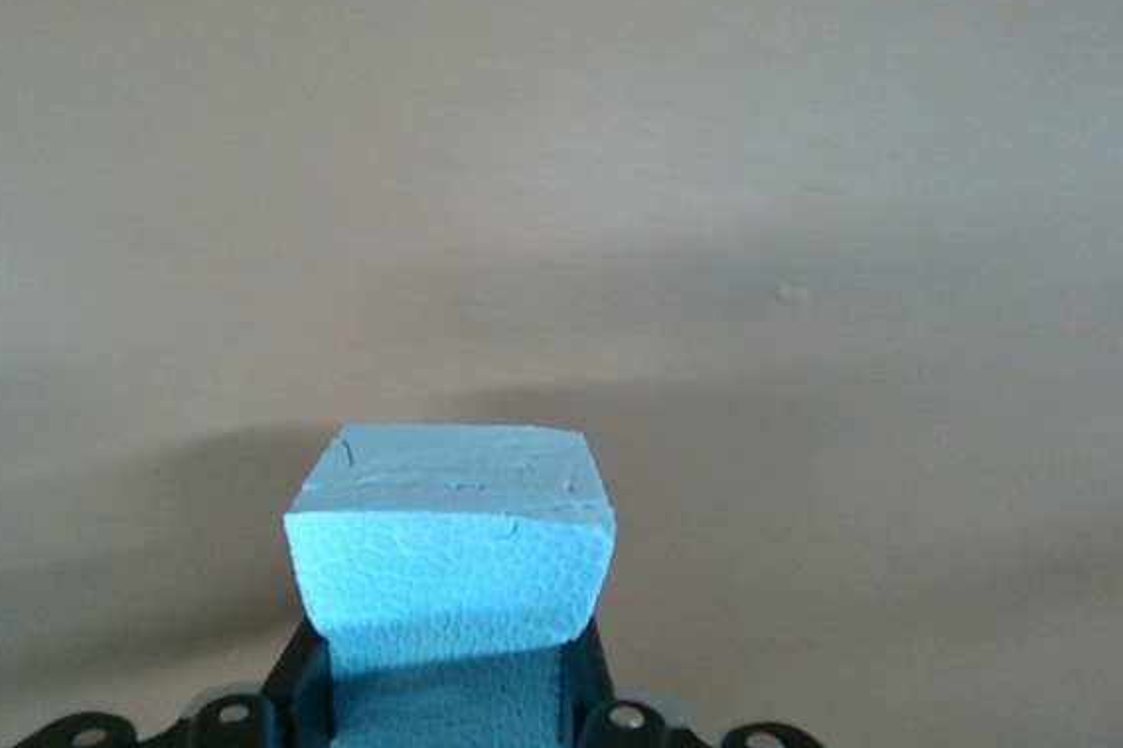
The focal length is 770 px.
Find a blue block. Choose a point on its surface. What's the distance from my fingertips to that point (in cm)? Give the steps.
Where the fingertips would meet: at (449, 682), depth ≈ 16.4 cm
Blue block: at (454, 543), depth ≈ 12.9 cm
Ahead = object depth - fingertip depth = 12.9 - 16.4 = -3.5 cm
Right of the fingertips ≈ 0.3 cm
Down from the fingertips ≈ -3.7 cm
Distance = √(ahead² + right² + down²) = √((-3.5)² + 0.3² + (-3.7)²) = 5.1 cm
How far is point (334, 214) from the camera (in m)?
0.25
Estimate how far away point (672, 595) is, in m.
0.30
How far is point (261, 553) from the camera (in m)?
0.26
